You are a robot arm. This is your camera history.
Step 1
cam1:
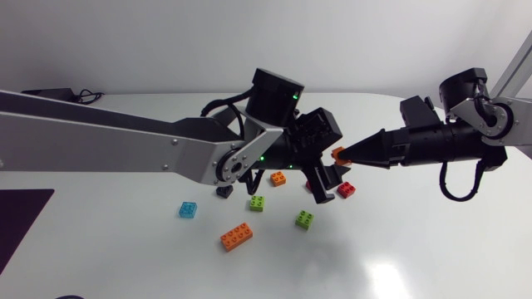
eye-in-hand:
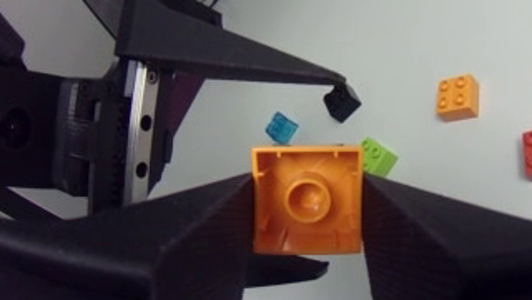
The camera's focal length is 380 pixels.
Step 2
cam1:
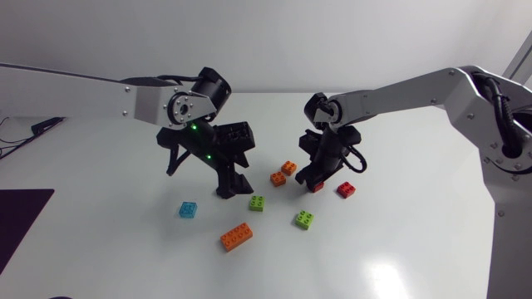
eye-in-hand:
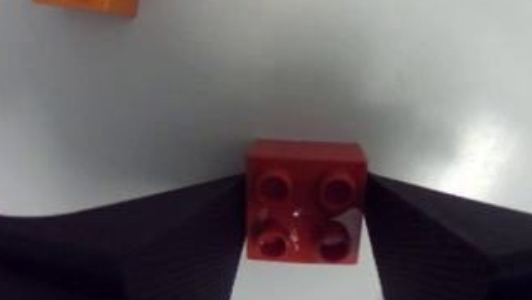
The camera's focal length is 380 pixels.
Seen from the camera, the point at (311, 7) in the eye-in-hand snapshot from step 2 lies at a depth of 10.4 centimeters.
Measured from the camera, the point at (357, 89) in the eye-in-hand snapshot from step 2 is 10.8 centimeters away.
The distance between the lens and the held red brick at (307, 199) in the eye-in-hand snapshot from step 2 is 13.0 centimeters.
